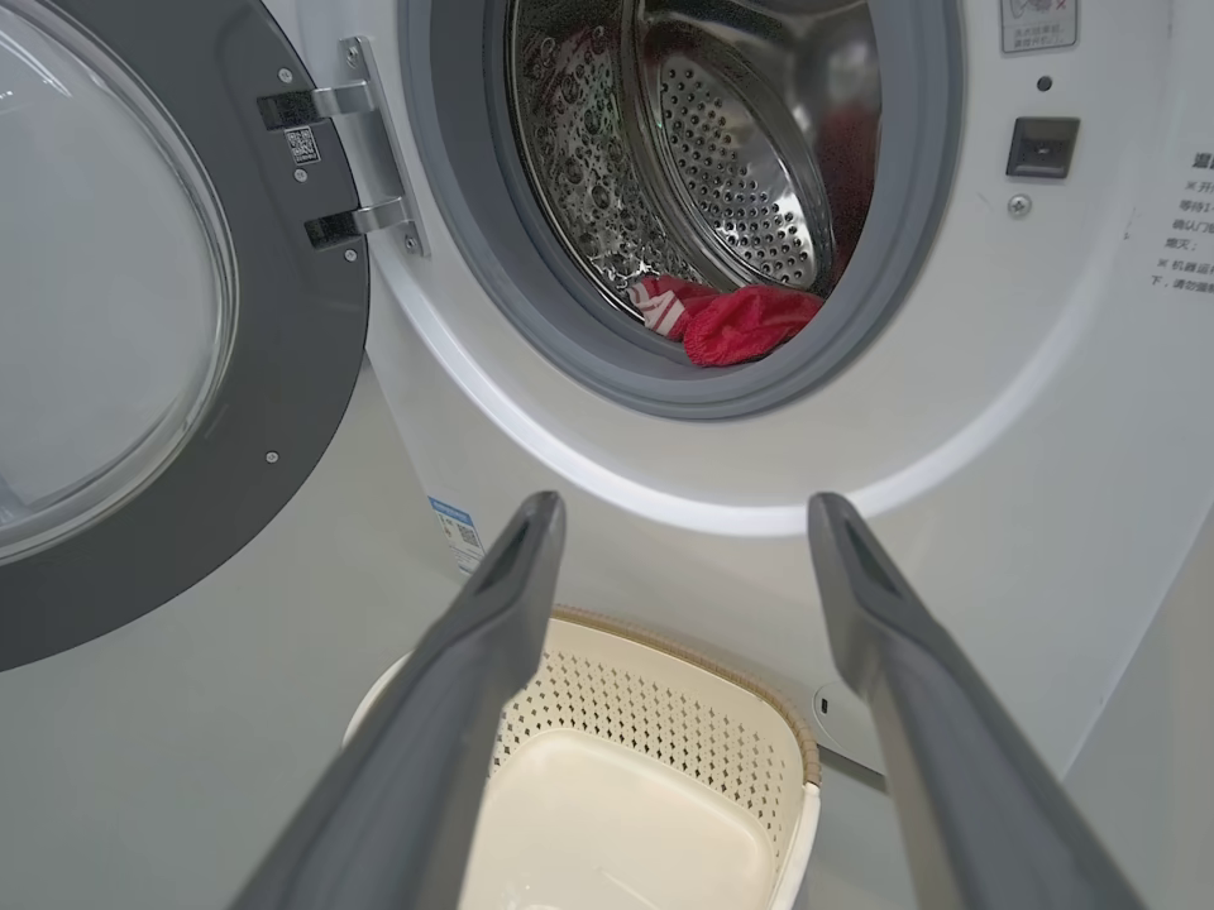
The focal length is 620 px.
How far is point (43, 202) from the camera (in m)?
0.291
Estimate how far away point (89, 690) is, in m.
0.631
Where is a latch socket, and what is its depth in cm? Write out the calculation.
Pixel: (1040, 147)
Opposite edges: (1011, 145), (1074, 149)
Span in the image = √((1074 - 1011)² + (149 - 145)²) = 63 px
Actual span ≈ 2.1 cm
Depth = focal length · actual span / span in the image = 620 · 2.1 / 63 = 20.7 cm
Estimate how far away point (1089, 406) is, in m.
0.244
